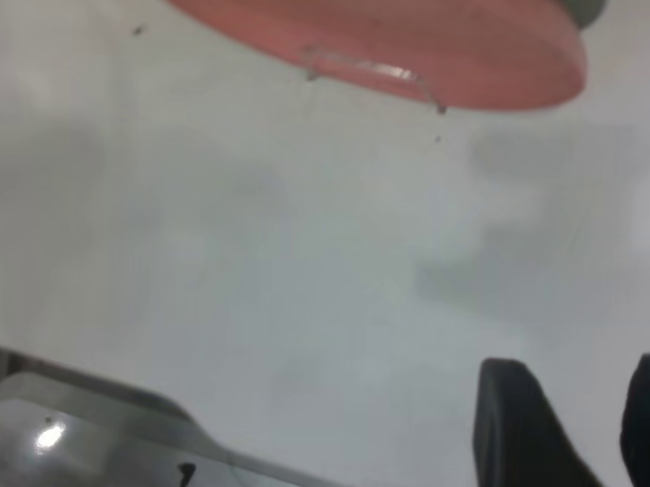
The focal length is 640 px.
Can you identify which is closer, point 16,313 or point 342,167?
point 342,167

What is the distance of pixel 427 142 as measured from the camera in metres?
0.401

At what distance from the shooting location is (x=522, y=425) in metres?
0.097

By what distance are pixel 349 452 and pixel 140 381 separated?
0.498 ft

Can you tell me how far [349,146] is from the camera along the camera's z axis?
0.407 m

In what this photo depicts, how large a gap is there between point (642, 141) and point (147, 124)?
1.002ft

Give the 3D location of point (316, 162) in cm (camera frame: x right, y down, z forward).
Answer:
(-0.6, -5.2, 41.2)

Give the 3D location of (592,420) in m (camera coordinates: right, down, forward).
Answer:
(0.167, 0.111, 0.409)

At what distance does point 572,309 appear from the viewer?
40.2 centimetres

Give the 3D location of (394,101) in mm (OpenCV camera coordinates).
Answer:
(43, -88, 400)

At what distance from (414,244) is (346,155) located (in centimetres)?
7.1

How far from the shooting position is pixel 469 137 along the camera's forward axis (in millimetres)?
397

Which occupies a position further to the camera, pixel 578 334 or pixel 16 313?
pixel 16 313

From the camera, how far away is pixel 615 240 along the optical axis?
0.394 metres

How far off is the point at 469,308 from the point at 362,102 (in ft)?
0.481

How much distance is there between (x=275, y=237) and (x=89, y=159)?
13.6cm

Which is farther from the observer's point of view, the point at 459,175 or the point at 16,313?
the point at 16,313

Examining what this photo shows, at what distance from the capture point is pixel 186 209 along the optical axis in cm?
42.7

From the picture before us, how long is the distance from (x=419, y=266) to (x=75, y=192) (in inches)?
9.27

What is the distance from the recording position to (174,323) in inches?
17.24

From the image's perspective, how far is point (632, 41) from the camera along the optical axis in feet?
1.240
